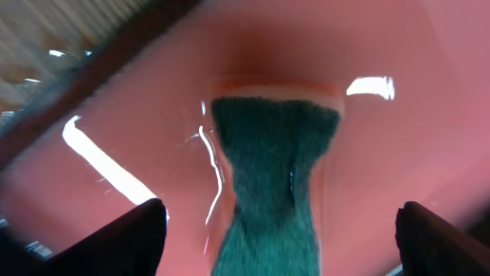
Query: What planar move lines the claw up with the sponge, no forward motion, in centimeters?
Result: left 0.1, up 1.4
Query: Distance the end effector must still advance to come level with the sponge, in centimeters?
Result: 2.6
